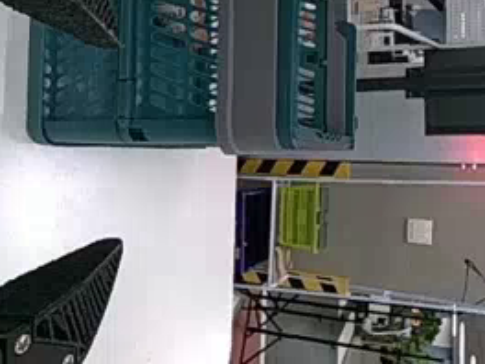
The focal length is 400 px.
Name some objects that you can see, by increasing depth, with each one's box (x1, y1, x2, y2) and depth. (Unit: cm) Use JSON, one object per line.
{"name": "black metal post", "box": [356, 77, 417, 92], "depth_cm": 148.1}
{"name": "green plastic crate", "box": [279, 184, 327, 254], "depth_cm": 195.7}

